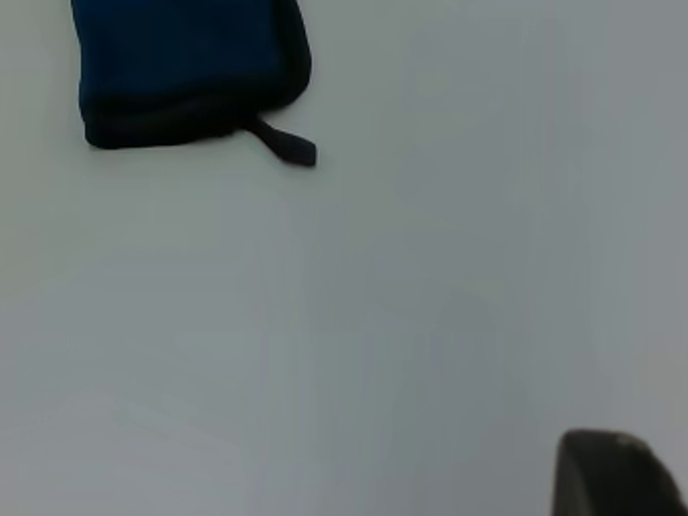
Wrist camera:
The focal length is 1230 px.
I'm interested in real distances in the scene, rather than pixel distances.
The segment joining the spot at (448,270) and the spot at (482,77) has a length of 4.1 in.
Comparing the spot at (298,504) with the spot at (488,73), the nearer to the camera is the spot at (298,504).
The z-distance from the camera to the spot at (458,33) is 23.1 in.
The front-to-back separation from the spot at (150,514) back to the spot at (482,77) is 4.2 in.
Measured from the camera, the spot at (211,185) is 21.3 in away.
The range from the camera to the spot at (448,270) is 20.5 in.
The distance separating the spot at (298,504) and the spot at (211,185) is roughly 5.9 in.
